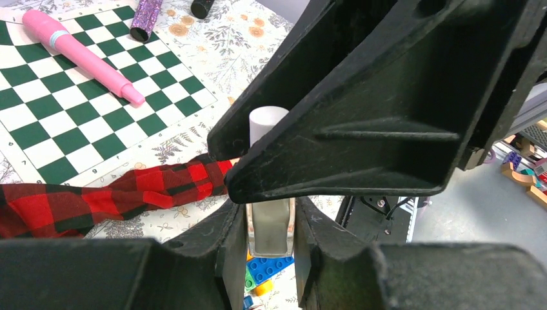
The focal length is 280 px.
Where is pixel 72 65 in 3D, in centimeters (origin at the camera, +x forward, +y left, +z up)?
(47.7, 35.2, 16.0)

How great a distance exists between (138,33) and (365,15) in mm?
563

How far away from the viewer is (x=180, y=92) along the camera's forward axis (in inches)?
20.48

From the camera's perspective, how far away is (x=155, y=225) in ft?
1.306

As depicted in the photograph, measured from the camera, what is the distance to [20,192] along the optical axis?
0.316 metres

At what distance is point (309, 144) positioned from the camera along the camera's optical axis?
0.293 feet

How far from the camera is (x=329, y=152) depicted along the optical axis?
0.308 ft

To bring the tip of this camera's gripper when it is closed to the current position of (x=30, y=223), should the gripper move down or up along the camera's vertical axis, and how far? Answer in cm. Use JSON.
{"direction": "down", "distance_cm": 5.5}

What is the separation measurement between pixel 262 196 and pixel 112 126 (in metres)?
0.441

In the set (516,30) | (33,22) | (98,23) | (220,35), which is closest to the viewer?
(516,30)

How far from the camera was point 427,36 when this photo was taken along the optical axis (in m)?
0.080

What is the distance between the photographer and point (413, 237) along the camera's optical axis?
1.721 ft

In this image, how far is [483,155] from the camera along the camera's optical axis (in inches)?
4.13

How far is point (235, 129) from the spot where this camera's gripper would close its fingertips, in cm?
4.8

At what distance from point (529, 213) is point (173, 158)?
0.814m

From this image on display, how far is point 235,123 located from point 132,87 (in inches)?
16.98

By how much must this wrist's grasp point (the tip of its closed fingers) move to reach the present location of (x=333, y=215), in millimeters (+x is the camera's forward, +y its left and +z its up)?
(348, -108, -84)

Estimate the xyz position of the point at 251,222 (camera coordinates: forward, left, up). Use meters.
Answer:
(0.117, 0.010, -0.027)

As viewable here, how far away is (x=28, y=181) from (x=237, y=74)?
1.286 ft

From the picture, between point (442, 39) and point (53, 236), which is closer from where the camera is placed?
point (442, 39)

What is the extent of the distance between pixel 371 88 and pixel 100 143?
1.497 feet

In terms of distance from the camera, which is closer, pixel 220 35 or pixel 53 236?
pixel 53 236

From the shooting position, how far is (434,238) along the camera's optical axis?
1.764 ft

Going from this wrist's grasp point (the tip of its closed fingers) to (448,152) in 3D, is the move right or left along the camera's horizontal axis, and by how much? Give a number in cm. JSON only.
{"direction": "right", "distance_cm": 6.3}

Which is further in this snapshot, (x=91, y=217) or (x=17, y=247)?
(x=91, y=217)

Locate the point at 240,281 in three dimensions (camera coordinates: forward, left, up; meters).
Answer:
(0.110, 0.014, -0.049)

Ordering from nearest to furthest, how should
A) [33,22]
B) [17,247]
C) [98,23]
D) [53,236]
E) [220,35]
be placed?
[17,247] → [53,236] → [33,22] → [98,23] → [220,35]
